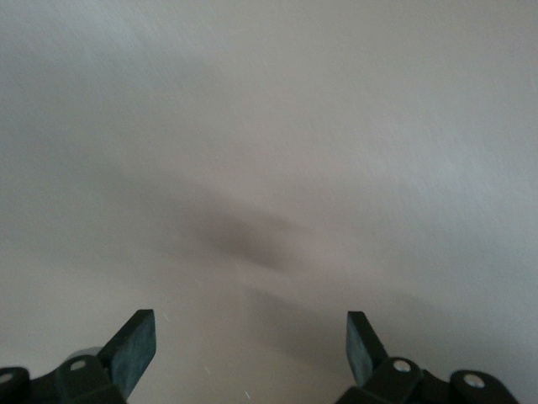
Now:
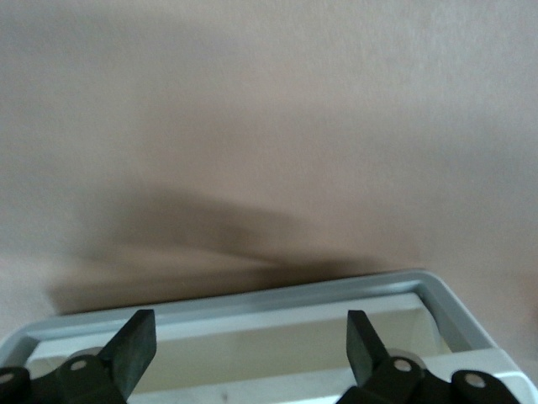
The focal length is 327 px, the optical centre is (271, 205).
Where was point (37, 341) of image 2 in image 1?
out of view
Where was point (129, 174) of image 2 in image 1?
out of view
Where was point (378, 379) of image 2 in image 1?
on the gripper
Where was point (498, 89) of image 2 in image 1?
out of view
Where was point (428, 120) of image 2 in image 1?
out of view
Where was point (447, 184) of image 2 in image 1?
out of view
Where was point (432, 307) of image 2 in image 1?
out of view
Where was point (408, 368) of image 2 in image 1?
on the gripper
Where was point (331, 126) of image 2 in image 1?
out of view
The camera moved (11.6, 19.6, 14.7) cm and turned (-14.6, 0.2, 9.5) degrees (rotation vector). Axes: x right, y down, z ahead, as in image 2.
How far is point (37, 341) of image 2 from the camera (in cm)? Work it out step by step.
Match in image 1: out of view, so can't triangulate
Depth: about 21.0 cm
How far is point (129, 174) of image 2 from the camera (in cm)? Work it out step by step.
Match in image 1: out of view, so can't triangulate
Depth: about 18.1 cm
